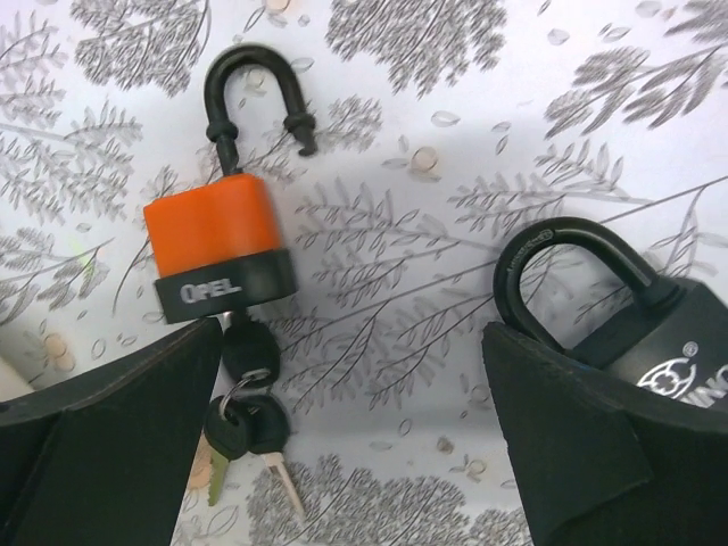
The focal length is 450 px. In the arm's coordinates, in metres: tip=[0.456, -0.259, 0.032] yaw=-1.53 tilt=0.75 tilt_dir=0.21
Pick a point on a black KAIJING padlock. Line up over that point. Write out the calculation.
Black KAIJING padlock: pixel (663, 344)
Spot straight below the gripper: (356, 323)
Gap right in the image ≈ 0.087 m
Gap up in the image ≈ 0.004 m
Image right, in the arm's axes = (cos(yaw), sin(yaw)) = (cos(-1.53), sin(-1.53)) = (0.041, -0.999)
Image up, in the arm's axes = (-sin(yaw), cos(yaw)) = (0.999, 0.041)
Move = gap right * image right + gap up * image up = 0.087 * (0.041, -0.999) + 0.004 * (0.999, 0.041) = (0.008, -0.087) m
New position = tip + move = (0.456, -0.259) + (0.008, -0.087) = (0.464, -0.346) m
Distance to move = sqrt(0.008^2 + (-0.087)^2) = 0.087 m
Lined up before moving (within 0.02 m)? 0.087 >= 0.02, so no
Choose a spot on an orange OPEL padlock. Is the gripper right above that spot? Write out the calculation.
Orange OPEL padlock: pixel (221, 255)
Spot straight below the gripper: (356, 323)
Gap right in the image ≈ -0.039 m
Gap up in the image ≈ 0.026 m
Image right, in the arm's axes = (cos(yaw), sin(yaw)) = (cos(-1.53), sin(-1.53)) = (0.041, -0.999)
Image up, in the arm's axes = (-sin(yaw), cos(yaw)) = (0.999, 0.041)
Move = gap right * image right + gap up * image up = -0.039 * (0.041, -0.999) + 0.026 * (0.999, 0.041) = (0.024, 0.040) m
New position = tip + move = (0.456, -0.259) + (0.024, 0.040) = (0.480, -0.219) m
Distance to move = sqrt(0.024^2 + 0.040^2) = 0.047 m
Lined up (within 0.02 m)? 0.047 >= 0.02, so no
